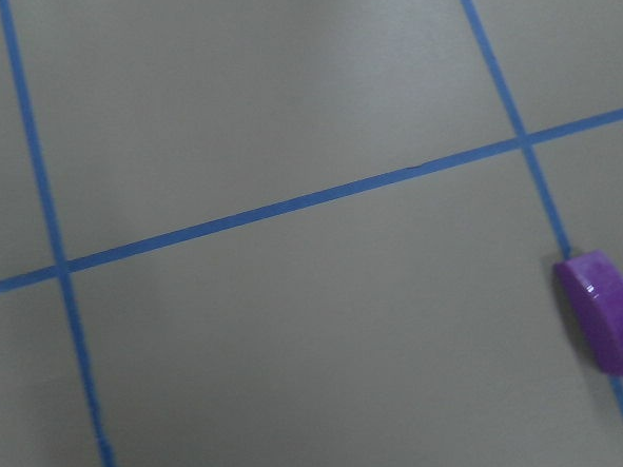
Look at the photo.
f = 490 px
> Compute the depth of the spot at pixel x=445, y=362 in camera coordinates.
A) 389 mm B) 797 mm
A) 389 mm
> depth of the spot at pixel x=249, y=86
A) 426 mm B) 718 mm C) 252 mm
A) 426 mm
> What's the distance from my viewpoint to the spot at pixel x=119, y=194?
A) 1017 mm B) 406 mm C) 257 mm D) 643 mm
B) 406 mm
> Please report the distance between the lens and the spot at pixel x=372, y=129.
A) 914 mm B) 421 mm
B) 421 mm
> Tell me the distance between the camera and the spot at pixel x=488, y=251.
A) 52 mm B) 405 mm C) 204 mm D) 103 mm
B) 405 mm
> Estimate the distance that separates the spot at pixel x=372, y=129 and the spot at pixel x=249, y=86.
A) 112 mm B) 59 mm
A) 112 mm
